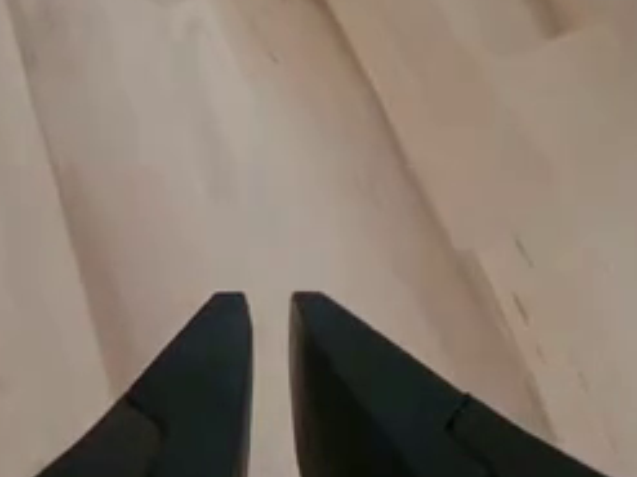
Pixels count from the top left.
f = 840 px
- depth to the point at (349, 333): 92 millimetres
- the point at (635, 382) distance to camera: 294 millimetres
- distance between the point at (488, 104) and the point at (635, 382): 114 millimetres
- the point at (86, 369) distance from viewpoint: 318 millimetres
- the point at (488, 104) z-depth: 335 millimetres
